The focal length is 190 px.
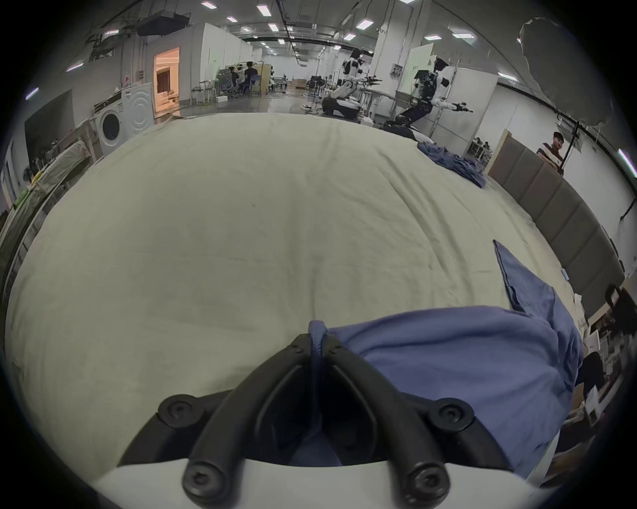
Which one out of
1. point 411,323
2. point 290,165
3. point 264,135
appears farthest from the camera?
point 264,135

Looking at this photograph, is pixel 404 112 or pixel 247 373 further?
pixel 404 112

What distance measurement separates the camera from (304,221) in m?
0.19

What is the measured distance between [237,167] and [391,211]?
0.755 feet

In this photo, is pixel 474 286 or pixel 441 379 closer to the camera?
pixel 441 379

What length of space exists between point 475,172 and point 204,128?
0.94 m

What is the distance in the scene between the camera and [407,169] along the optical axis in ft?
1.22

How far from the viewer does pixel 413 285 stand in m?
0.16

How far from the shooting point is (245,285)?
0.428 feet

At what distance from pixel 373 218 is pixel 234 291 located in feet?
0.55

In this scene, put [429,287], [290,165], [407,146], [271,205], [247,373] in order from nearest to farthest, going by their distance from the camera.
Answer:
[247,373] → [429,287] → [271,205] → [290,165] → [407,146]

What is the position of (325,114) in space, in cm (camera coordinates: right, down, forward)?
(13.2, -281.3, 307.6)

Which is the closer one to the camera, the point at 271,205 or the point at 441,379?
the point at 441,379

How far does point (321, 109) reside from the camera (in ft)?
10.44

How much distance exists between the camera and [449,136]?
2.12 meters

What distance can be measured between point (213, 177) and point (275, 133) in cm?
25.2

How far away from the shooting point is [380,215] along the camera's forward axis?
0.22 m

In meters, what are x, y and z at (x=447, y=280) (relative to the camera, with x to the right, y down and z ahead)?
(0.136, 0.026, 0.170)

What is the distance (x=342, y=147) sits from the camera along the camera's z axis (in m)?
0.37

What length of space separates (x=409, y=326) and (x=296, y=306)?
0.09 meters

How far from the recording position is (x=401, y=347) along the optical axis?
11.8cm

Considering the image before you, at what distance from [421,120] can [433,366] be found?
13.761ft

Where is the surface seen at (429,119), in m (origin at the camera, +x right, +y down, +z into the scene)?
(2.045, -2.522, 2.478)
